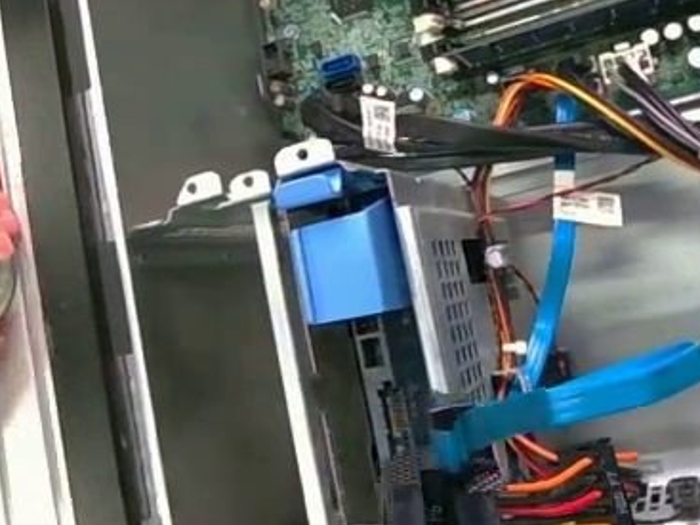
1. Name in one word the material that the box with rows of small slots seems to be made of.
Metal
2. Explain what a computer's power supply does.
It converts mains electricity into the lower DC voltages that the computer's parts need.
3. Work out how far the case wall @ (128, 21) is from the camera's viewpoint. (Unit: centimetres)
The distance from the camera to the case wall @ (128, 21) is 24.8 centimetres.
4. how far apart point (96, 504) and the case wall @ (128, 21)
(Unit: centimetres)
As the crow flies, point (96, 504) to the case wall @ (128, 21) is 14.9 centimetres.
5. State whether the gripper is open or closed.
Can't tell; the jaws aren't clearly visible.
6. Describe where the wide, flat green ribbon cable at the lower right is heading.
It's blue, not green, and runs off the right edge.
